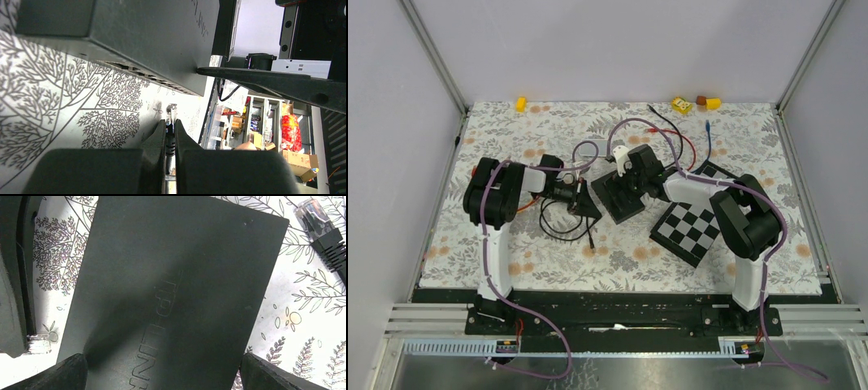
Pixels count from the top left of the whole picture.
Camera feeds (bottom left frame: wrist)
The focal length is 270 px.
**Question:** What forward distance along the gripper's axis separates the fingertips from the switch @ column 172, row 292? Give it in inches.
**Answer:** Roughly 0.9 inches.

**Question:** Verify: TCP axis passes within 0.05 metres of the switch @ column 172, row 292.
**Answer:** Yep.

